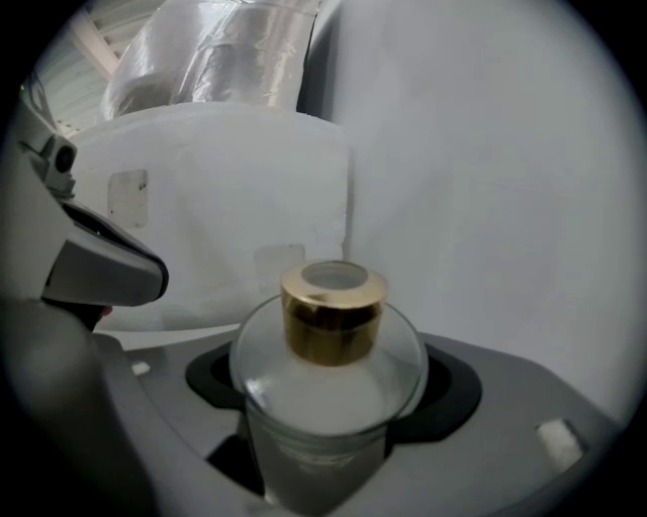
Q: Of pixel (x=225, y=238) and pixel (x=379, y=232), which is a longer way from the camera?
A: Pixel (x=379, y=232)
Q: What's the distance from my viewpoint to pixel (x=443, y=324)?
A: About 0.098m
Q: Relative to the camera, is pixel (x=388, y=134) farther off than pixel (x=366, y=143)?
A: No
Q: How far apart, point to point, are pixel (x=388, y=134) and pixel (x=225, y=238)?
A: About 0.195m
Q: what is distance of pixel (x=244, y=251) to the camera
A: About 0.143m
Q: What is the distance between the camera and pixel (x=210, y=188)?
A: About 0.116m
